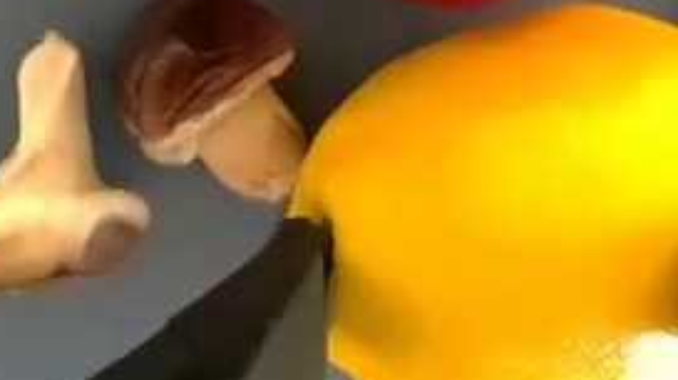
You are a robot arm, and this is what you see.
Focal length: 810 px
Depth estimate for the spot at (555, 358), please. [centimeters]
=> 9.5
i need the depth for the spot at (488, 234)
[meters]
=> 0.091
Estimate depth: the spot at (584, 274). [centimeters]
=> 9.0
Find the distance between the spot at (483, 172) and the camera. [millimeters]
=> 90
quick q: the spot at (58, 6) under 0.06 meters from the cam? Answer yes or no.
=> no
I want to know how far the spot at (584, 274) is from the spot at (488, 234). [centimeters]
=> 1.2
